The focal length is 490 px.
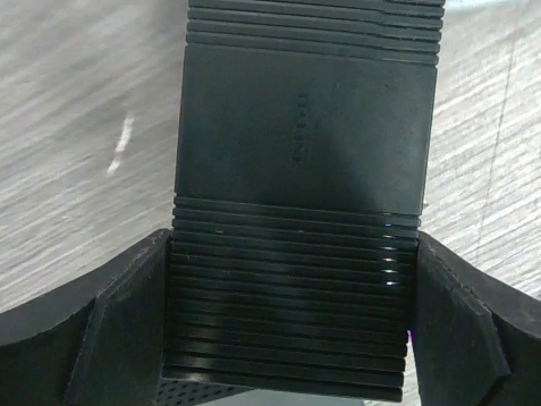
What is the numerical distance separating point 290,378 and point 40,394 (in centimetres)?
7.1

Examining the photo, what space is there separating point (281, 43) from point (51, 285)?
0.136m

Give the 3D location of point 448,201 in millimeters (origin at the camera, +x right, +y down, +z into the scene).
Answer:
(67, -1, 181)

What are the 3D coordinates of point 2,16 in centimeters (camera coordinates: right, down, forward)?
(-9.4, -6.6, 17.4)

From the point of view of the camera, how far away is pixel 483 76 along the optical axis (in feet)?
0.557

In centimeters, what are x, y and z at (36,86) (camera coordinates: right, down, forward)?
(-8.4, -4.2, 17.9)

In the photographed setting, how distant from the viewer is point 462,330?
0.306ft

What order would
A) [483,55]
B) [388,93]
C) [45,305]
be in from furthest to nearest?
[483,55] → [388,93] → [45,305]

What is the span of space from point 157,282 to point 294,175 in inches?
1.76

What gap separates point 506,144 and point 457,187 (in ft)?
0.077

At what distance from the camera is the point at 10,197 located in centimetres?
18.9

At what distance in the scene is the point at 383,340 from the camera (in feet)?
0.415

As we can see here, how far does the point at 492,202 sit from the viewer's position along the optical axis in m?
0.180

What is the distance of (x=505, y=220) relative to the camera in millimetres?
182

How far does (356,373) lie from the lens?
0.418 ft

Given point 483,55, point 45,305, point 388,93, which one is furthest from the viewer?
point 483,55

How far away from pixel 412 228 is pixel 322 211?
2.3cm

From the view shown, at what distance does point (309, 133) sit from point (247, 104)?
0.017 m

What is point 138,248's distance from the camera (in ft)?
0.419

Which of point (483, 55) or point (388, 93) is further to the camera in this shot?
point (483, 55)

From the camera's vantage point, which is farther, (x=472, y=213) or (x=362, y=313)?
(x=472, y=213)

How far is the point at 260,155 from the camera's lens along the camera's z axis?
126 mm

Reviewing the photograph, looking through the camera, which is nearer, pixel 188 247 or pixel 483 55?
pixel 188 247
